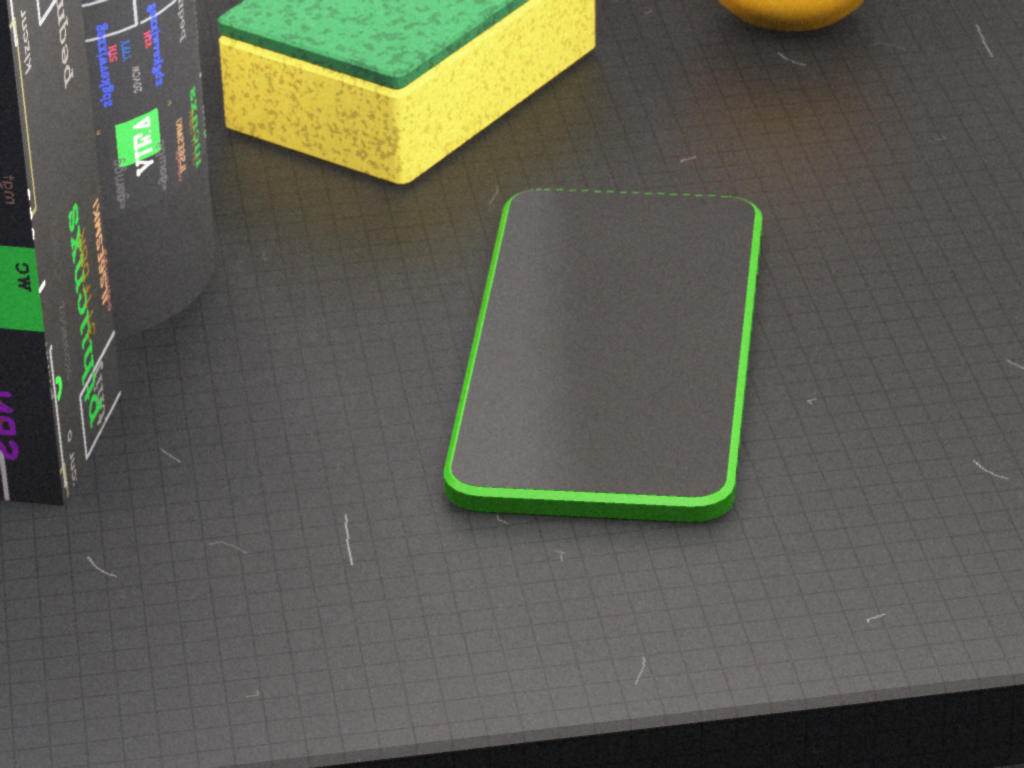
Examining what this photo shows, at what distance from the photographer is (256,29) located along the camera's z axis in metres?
1.067

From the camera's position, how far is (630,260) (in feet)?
3.311

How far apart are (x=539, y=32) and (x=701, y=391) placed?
194 millimetres

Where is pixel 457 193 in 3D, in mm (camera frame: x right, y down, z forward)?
(-17, -59, 1060)

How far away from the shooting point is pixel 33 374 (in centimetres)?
90.2

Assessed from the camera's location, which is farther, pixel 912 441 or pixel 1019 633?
pixel 912 441

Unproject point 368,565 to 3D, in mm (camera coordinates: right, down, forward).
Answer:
(-38, 47, 900)

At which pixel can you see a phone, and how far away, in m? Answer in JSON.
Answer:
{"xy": [609, 358], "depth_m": 0.966}

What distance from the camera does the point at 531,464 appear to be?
92.3 centimetres

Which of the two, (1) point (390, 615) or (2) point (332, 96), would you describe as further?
(2) point (332, 96)

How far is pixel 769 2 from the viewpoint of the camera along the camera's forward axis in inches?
44.02

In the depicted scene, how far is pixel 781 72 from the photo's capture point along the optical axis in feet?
3.679

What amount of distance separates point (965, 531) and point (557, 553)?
0.108 metres

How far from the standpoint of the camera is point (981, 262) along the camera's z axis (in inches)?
40.16

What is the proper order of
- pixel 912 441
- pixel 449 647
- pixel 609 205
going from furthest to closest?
pixel 609 205
pixel 912 441
pixel 449 647

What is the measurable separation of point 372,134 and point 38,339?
0.632 feet

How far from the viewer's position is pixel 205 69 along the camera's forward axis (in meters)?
1.131

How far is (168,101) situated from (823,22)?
25.7cm
